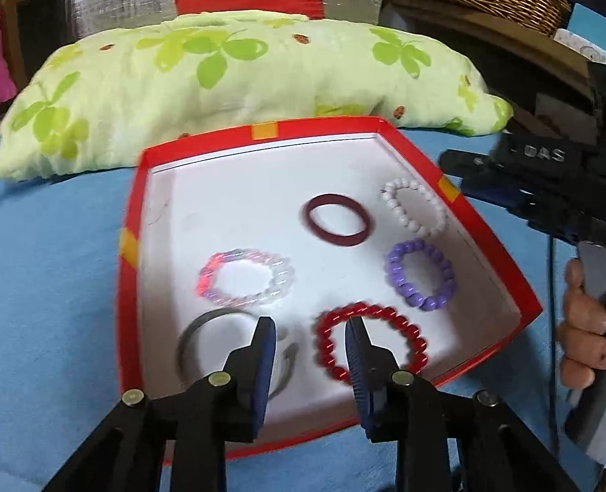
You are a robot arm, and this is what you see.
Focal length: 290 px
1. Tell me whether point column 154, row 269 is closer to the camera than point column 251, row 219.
Yep.
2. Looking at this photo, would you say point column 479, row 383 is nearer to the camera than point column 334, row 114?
Yep.
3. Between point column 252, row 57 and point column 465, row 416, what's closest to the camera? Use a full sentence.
Comparing point column 252, row 57 and point column 465, row 416, the smaller distance from the camera belongs to point column 465, row 416.
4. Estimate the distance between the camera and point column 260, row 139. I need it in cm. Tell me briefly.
Point column 260, row 139 sits 28.3 centimeters from the camera.
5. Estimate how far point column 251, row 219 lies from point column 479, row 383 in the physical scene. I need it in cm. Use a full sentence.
In the real scene, point column 479, row 383 and point column 251, row 219 are separated by 20.6 centimeters, point to point.
